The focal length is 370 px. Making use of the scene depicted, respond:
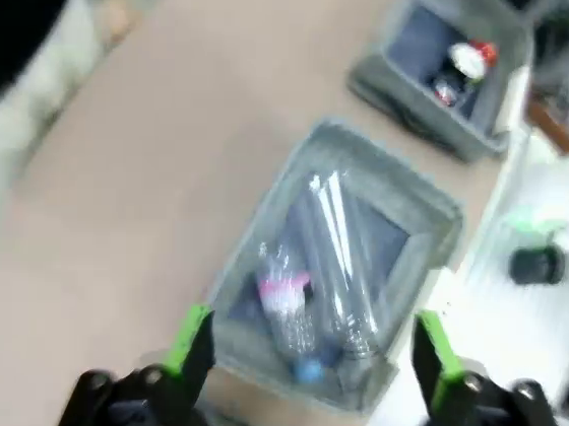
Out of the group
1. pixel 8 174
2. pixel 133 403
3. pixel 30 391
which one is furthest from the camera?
pixel 8 174

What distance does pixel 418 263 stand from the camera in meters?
0.462

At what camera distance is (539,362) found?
2.078 feet

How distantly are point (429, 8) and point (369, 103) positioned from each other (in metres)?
0.247

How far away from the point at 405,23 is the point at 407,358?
0.508 meters

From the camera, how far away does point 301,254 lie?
1.493ft

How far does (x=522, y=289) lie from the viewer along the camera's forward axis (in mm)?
652

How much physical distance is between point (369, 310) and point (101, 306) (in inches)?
13.51

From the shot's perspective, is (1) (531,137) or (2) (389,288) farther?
(1) (531,137)

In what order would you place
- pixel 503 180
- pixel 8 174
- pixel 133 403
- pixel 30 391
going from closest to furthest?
pixel 133 403
pixel 30 391
pixel 8 174
pixel 503 180

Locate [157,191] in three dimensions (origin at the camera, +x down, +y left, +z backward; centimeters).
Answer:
(-2.8, 16.0, -44.8)

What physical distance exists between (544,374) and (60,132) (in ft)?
3.410

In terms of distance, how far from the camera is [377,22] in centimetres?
53.7

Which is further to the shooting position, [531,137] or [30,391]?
[531,137]

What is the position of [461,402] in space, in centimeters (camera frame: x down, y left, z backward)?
(5.0, -4.7, -8.1)

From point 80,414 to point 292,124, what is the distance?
45.2 cm

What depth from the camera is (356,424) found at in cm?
43.6

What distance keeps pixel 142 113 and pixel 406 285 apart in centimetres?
41.9

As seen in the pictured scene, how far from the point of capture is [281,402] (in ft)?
1.393

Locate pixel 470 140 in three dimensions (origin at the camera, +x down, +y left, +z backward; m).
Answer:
(-0.100, -0.252, -0.450)

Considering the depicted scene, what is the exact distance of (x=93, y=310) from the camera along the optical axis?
1.351ft

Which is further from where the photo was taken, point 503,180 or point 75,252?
point 503,180

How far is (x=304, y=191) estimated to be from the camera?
0.468 metres
